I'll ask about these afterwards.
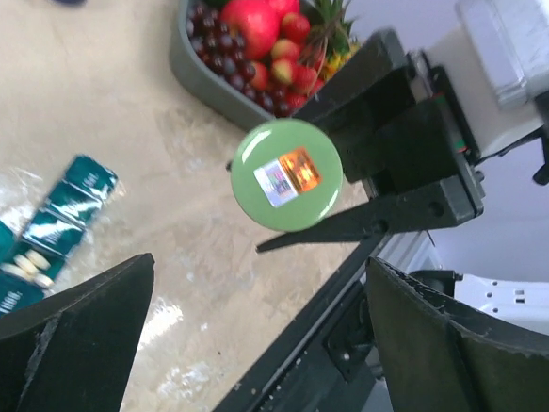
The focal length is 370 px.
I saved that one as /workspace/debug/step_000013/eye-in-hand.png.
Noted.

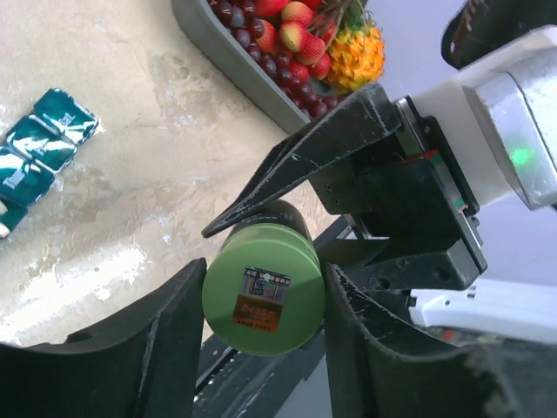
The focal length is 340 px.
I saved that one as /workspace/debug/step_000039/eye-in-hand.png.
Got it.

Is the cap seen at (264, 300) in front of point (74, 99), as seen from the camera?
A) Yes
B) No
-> A
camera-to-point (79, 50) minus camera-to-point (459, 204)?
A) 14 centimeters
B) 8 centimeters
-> A
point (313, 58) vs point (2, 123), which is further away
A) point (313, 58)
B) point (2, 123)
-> A
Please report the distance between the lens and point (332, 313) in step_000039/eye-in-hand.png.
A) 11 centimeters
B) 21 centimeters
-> A
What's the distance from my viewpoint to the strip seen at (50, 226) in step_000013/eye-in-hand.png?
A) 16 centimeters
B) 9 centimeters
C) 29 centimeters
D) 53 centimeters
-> C
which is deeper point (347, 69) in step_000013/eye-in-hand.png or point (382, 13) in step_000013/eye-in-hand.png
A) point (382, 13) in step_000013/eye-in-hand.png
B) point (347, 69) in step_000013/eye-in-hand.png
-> A
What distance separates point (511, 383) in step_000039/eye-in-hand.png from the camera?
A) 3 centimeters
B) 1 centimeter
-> A
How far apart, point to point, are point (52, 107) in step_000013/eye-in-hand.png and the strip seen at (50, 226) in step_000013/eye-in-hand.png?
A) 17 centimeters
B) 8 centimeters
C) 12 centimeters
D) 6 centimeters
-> C
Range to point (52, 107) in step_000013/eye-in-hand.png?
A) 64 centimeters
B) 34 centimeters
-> B
